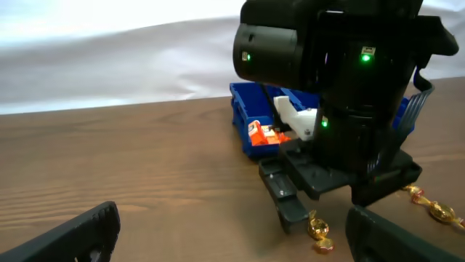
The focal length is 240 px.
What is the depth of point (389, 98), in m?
0.15
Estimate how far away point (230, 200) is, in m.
0.32
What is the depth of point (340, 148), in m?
0.18
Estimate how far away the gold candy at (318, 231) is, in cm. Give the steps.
Actual span ≈ 2.2 cm
Edges: (310, 235), (328, 228)
Span in pixels = √((328 - 310)² + (235 - 228)²) = 19 px
Depth = focal length × actual span / span in pixels = 240 × 2.2 / 19 = 27.8 cm
